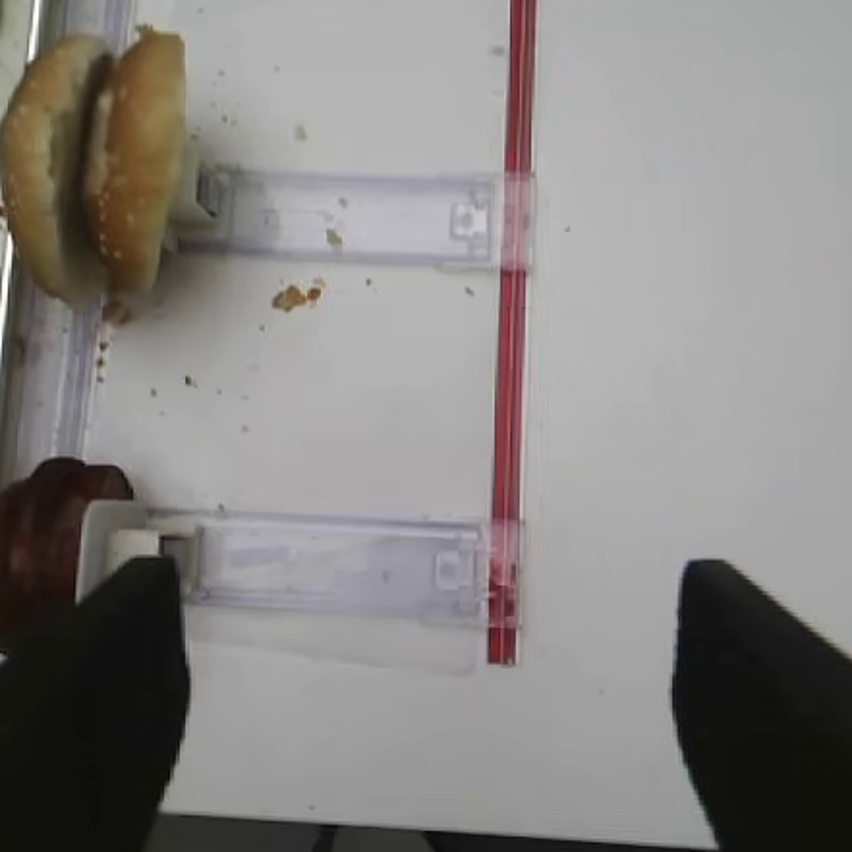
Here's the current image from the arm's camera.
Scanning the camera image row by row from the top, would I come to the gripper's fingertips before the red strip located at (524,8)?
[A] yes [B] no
B

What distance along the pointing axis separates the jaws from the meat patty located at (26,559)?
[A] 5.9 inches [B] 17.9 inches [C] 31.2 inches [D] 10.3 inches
A

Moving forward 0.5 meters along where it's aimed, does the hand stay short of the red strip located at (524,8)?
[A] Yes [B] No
B

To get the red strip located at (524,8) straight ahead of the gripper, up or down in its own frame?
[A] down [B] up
B

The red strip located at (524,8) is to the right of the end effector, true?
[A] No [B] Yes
B

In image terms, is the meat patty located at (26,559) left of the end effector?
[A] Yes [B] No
A

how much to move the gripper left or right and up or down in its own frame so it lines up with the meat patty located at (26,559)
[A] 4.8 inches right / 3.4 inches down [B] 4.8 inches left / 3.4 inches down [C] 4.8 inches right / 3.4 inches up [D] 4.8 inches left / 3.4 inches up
B

